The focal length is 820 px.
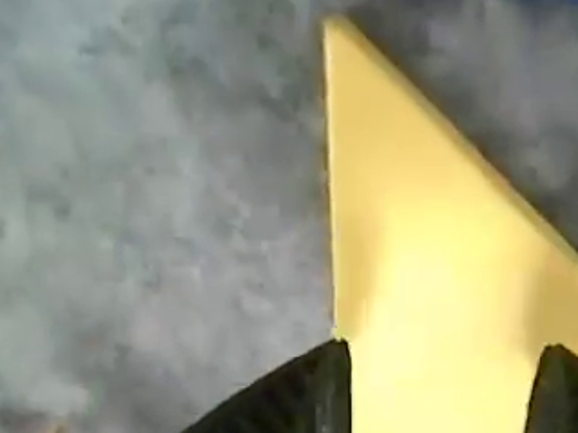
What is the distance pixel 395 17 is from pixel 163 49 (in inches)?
1.35

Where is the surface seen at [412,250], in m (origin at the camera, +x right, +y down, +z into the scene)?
(0.018, 0.005, 0.122)

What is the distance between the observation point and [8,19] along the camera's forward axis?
0.412ft

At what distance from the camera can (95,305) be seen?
0.473ft

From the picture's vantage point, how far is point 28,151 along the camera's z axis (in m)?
0.134

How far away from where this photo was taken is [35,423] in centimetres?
15.6

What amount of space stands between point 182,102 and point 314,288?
0.037 m

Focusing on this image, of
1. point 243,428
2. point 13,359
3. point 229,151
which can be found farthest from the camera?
point 13,359

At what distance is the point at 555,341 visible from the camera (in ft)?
0.404

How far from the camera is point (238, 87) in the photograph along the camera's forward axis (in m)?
0.124

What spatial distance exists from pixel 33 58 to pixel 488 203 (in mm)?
70

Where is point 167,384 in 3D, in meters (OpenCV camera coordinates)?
(-0.021, 0.030, 0.149)

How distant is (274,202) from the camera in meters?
0.131

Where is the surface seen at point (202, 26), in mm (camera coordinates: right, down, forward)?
(-12, -27, 121)

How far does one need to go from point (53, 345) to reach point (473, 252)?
0.248 ft

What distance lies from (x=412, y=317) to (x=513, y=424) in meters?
0.025

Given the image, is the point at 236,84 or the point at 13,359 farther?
the point at 13,359

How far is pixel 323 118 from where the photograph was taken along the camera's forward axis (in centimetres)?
12.4

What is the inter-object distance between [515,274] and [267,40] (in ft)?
0.165

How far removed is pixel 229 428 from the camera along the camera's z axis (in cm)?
10.6

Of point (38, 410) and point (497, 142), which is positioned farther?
point (38, 410)

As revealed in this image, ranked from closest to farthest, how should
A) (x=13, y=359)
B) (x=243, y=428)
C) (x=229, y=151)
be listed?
1. (x=243, y=428)
2. (x=229, y=151)
3. (x=13, y=359)

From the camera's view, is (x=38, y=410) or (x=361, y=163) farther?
(x=38, y=410)
